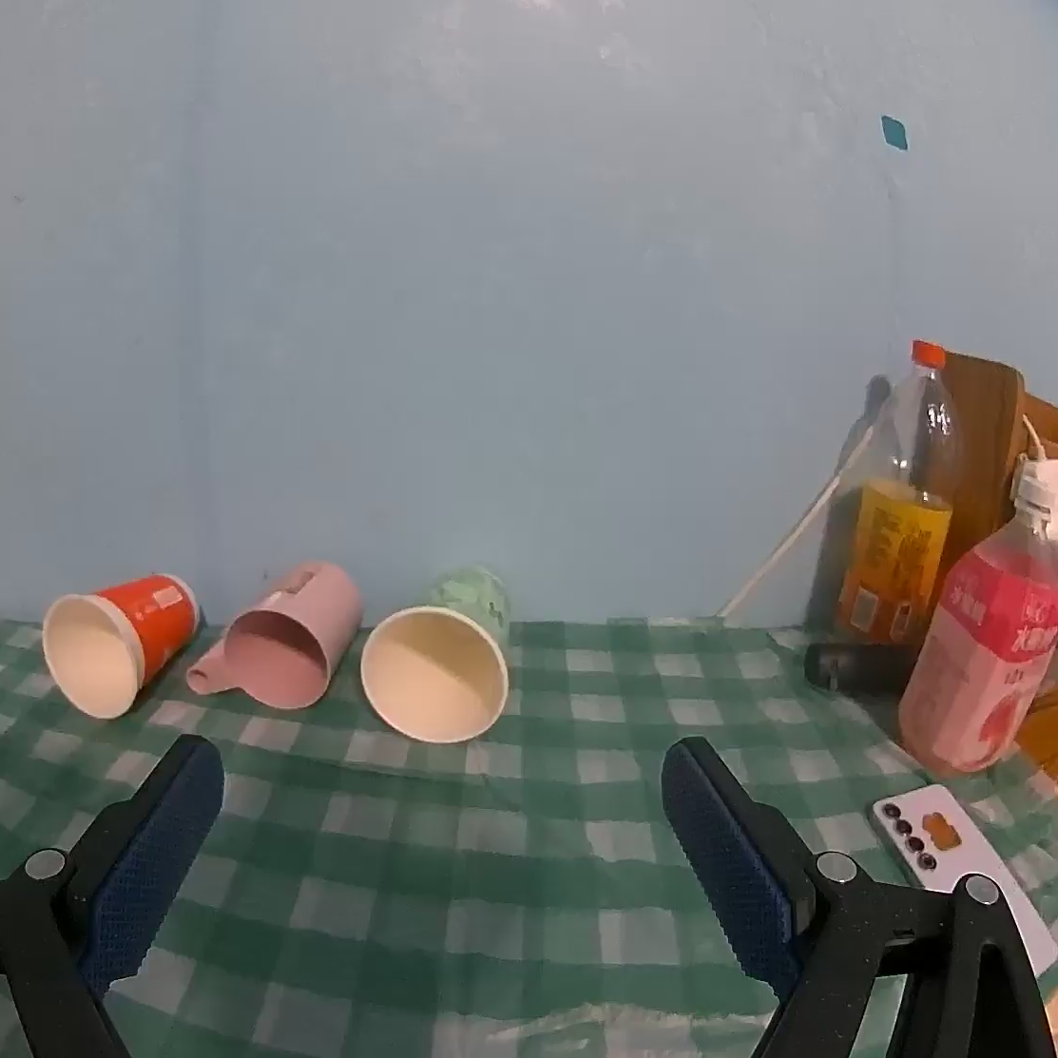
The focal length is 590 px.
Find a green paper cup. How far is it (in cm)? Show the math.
Location: (432, 662)
Edges: (362, 654), (504, 654)
Apparent size = 504 - 362 = 142 px
True size ≈ 8.3 cm
Depth = focal length · true size / apparent size = 590 · 8.3 / 142 = 34.5 cm
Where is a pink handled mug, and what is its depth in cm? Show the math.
Location: (285, 644)
Edges: (246, 692), (350, 578)
Apparent size = √((350 - 246)² + (692 - 578)²) = 154 px
True size ≈ 10.9 cm
Depth = focal length · true size / apparent size = 590 · 10.9 / 154 = 41.8 cm
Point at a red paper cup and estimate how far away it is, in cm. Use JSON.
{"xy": [153, 619], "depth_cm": 36.9}
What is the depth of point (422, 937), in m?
0.23
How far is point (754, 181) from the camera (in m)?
0.32
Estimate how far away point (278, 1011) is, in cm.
18.5
